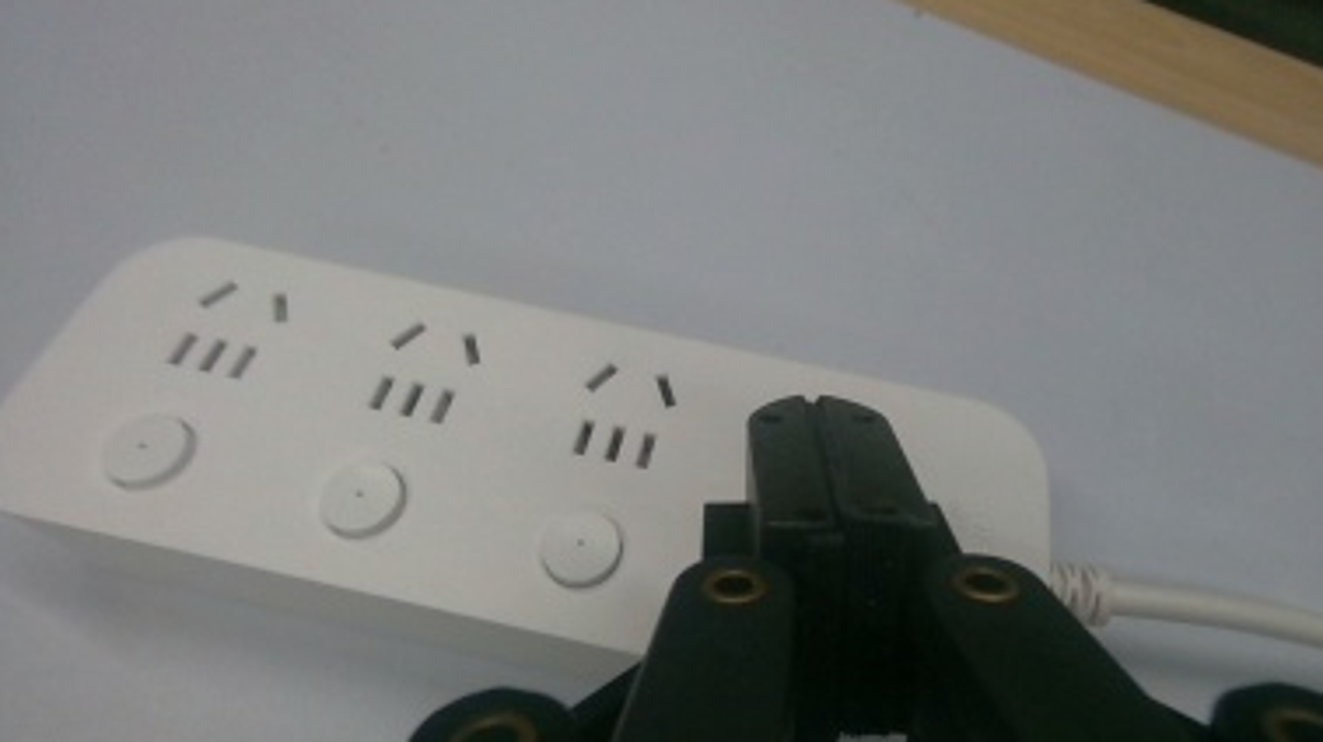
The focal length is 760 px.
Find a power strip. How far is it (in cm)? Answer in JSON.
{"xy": [302, 428], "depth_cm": 14.6}
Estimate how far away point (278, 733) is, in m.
0.148
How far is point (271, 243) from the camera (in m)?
0.206
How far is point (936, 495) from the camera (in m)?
0.152
